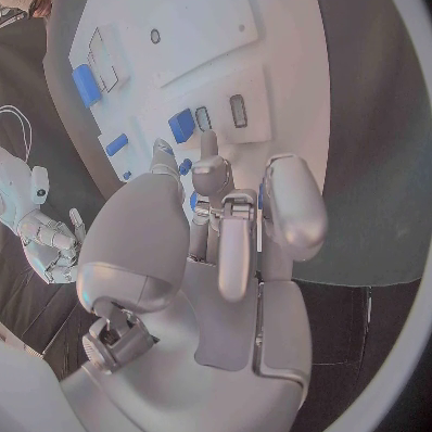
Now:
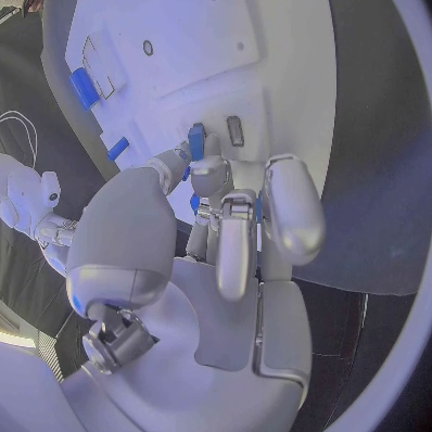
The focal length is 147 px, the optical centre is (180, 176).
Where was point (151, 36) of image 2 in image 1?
[159, 24]
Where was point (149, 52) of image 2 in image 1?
[156, 40]
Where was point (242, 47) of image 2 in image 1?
[243, 28]
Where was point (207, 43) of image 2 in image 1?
[212, 27]
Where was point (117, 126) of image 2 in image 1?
[117, 122]
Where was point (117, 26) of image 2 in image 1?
[126, 19]
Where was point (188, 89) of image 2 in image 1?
[191, 75]
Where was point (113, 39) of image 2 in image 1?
[120, 32]
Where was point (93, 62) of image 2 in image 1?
[99, 54]
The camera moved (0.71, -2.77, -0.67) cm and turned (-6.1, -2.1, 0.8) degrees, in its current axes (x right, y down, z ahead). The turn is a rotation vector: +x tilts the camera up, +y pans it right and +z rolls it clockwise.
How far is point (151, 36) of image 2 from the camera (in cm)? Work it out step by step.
Match in image 1: (159, 24)
Lens distortion: too large to triangulate
Depth ≈ 10.6 cm
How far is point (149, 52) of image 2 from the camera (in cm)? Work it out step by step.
Match in image 1: (156, 40)
Lens distortion: too large to triangulate
Depth ≈ 11.7 cm
